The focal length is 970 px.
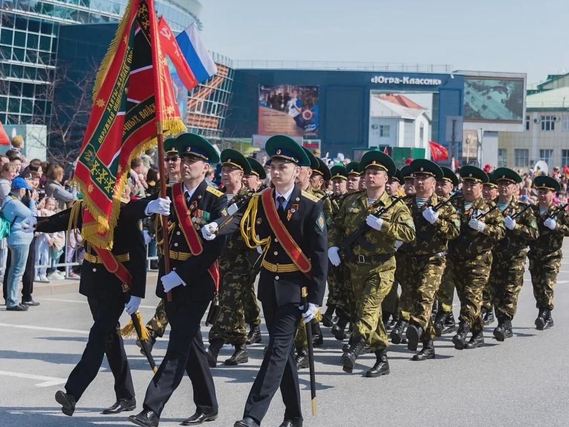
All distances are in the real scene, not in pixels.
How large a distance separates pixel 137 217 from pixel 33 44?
49.7 m

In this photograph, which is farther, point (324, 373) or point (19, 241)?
point (19, 241)

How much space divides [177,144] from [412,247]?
364 cm

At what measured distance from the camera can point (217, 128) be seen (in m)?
79.3

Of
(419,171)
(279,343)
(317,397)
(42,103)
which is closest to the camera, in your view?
(279,343)

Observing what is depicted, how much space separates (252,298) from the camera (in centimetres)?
1041

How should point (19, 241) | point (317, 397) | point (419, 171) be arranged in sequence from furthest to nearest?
point (19, 241)
point (419, 171)
point (317, 397)

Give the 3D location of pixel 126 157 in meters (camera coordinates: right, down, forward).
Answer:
(-1.16, -0.41, 7.16)

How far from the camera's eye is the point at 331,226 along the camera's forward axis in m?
10.6

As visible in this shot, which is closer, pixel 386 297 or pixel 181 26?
pixel 386 297

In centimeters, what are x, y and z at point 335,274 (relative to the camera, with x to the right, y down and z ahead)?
(62, 74, 1182)

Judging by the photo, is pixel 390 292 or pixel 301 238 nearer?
pixel 301 238

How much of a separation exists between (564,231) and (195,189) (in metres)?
6.67

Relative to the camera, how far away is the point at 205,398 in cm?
710

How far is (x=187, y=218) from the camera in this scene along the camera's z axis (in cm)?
719

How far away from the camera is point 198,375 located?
702 centimetres

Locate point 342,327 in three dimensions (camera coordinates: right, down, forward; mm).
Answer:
(682, 1343, 11469)

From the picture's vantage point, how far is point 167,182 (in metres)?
10.1

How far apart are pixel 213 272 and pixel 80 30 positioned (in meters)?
52.1

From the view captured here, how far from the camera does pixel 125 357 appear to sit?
7373 mm

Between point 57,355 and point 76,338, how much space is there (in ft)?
3.67

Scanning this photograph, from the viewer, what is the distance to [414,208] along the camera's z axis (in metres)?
10.5

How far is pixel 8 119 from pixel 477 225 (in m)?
44.0
